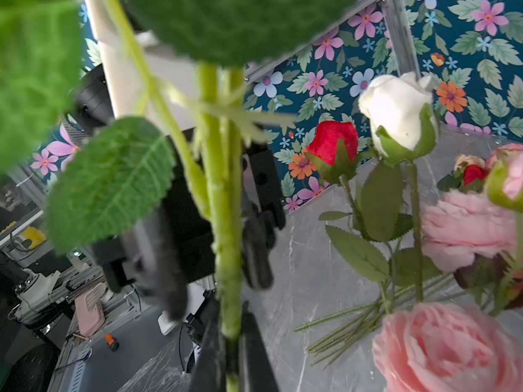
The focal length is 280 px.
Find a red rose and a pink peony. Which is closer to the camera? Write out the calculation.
Red rose: at (333, 131), depth ≈ 29.8 cm
Pink peony: at (461, 373), depth ≈ 13.2 cm
Depths: 13.2 < 29.8
Closer to the camera: pink peony
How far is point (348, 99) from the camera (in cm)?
84.4
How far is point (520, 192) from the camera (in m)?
0.15
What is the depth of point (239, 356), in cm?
7.1
